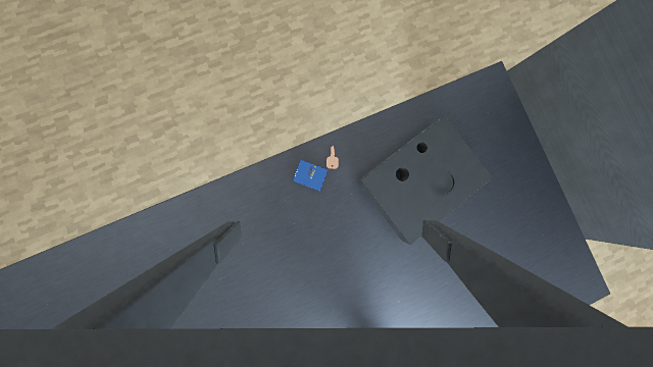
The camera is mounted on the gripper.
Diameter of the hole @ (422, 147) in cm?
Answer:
2.1
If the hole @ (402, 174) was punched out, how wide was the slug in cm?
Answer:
2.6
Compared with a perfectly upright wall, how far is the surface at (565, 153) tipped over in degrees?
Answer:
0
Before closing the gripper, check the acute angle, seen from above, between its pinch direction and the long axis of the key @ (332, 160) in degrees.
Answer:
88
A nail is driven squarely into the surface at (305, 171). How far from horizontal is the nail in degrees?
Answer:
90
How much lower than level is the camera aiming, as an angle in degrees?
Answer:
85
